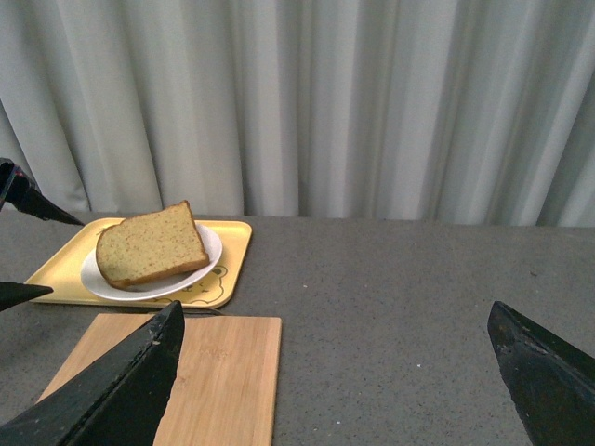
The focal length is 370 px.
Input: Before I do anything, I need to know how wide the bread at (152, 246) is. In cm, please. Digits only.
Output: 14.4
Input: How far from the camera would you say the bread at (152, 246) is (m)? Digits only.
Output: 0.532
